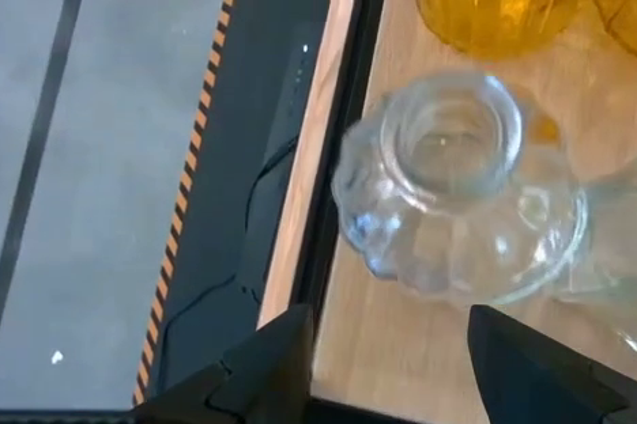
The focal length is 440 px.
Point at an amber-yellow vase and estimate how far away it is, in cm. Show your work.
Pixel: (494, 29)
Edge pixels: (432, 29), (561, 29)
Size in pixels = 561 - 432 = 129 px
True size ≈ 4.5 cm
Distance = focal length × true size / size in pixels = 440 × 4.5 / 129 = 15.3 cm
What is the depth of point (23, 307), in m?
1.382
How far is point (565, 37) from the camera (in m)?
0.155
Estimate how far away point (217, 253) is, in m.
1.230
